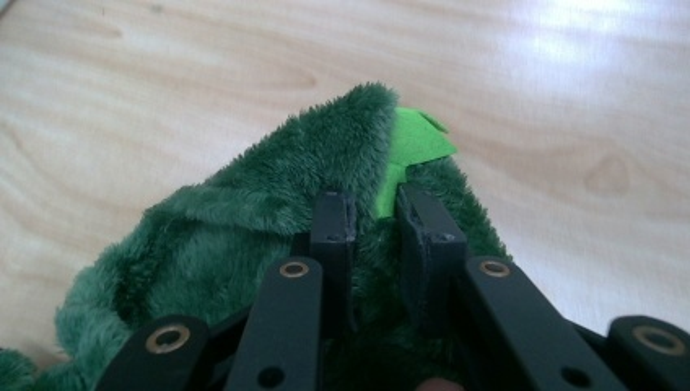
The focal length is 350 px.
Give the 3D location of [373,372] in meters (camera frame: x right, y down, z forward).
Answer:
(0.007, 0.041, 0.082)

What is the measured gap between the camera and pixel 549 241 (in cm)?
10.8

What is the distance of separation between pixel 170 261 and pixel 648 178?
149 mm

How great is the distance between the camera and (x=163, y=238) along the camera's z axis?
0.10 meters

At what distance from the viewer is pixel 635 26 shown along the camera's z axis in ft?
0.43

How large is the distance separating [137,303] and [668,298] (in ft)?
0.49

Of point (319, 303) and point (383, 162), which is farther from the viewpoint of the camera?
point (383, 162)

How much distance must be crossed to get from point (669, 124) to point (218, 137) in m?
0.16

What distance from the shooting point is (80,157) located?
14.2 centimetres

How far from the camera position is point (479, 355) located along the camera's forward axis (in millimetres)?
62

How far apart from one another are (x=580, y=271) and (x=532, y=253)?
0.045 ft

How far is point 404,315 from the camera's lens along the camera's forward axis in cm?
8.6

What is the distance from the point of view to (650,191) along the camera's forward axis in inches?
4.31

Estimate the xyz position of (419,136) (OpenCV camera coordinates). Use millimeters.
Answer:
(22, -18, 103)

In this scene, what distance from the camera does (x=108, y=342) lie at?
87 millimetres

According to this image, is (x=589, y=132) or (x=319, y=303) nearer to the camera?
(x=319, y=303)

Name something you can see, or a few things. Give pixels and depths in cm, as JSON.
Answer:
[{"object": "little bright green tag", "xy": [412, 150], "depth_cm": 10.0}]

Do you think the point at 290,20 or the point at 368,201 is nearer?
the point at 368,201
